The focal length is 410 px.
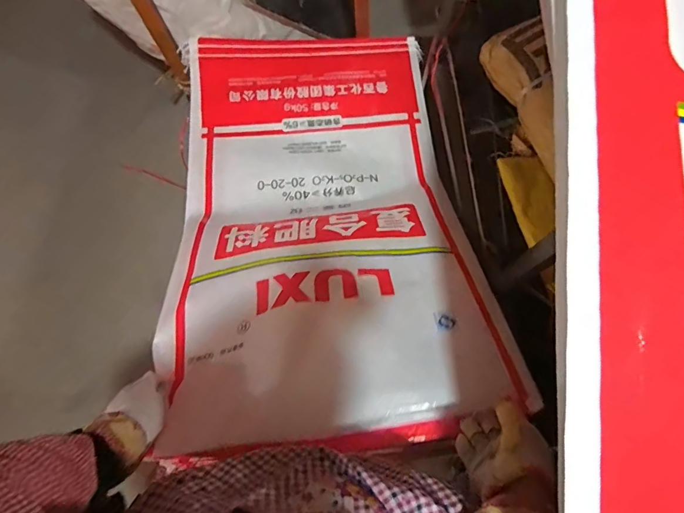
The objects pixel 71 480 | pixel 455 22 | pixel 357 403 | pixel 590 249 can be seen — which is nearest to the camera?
pixel 590 249

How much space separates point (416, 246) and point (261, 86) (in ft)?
1.97

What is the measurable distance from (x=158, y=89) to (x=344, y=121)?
632mm

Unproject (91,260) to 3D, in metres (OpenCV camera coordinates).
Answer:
(-0.704, 0.011, 1.197)

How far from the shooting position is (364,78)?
1.04 meters

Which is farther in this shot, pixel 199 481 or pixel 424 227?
pixel 424 227

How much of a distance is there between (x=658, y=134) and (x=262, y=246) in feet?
2.03

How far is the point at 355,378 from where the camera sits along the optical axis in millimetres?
558

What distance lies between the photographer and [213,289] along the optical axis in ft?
2.37

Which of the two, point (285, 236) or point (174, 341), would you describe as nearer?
point (174, 341)

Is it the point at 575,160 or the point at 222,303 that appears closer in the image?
the point at 575,160

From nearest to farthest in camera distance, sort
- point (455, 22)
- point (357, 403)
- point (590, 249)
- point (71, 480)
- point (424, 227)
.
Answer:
point (590, 249), point (71, 480), point (357, 403), point (424, 227), point (455, 22)

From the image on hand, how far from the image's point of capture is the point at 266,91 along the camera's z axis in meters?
1.03

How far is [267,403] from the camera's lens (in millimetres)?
550

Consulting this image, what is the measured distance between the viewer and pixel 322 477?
41.2 centimetres

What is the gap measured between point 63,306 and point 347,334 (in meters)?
0.97

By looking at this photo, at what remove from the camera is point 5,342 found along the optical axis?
1160 millimetres

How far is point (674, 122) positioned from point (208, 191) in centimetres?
83.8

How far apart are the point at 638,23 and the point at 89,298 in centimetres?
133.6

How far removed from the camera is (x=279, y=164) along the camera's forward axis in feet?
3.23

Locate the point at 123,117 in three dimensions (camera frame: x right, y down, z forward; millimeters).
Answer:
(-678, -434, 1316)

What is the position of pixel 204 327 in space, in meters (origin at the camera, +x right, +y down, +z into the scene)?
(-0.224, 0.116, 0.686)

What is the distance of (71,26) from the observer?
4.103 ft
